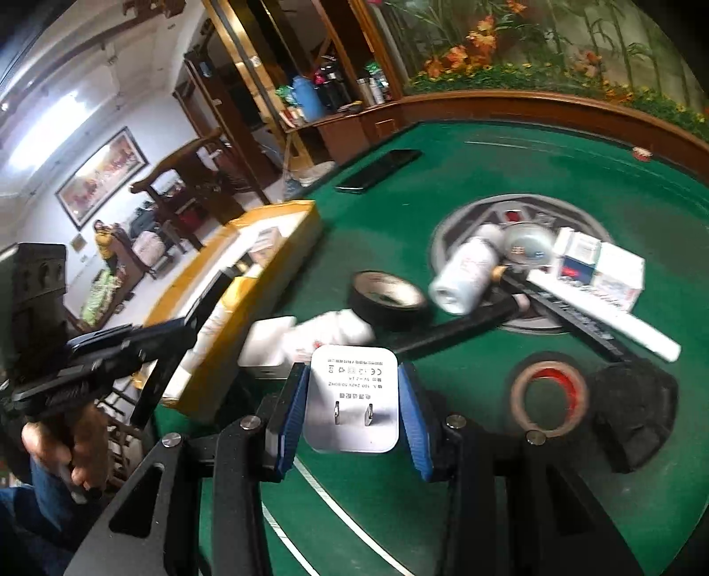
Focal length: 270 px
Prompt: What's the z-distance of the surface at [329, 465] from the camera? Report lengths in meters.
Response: Close to 0.154 m.

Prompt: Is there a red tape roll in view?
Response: yep

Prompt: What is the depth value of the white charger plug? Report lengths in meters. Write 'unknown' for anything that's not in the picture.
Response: Around 0.111 m.

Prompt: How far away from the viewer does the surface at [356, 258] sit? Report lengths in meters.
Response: It's roughly 0.293 m from the lens.

